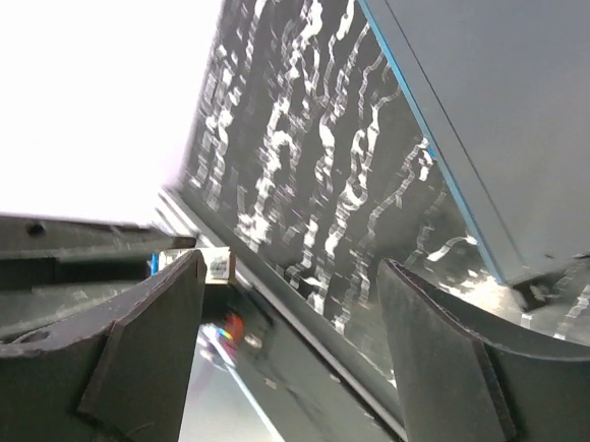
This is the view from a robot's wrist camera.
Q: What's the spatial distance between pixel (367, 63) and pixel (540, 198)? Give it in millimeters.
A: 224 mm
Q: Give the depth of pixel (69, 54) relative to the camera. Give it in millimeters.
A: 578 mm
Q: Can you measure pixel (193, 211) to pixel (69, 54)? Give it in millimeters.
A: 296 mm
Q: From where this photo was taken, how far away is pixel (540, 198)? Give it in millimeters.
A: 231 mm
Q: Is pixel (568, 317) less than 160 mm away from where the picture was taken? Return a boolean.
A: False
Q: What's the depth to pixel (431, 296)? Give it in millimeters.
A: 102 mm
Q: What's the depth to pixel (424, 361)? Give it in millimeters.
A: 96 mm
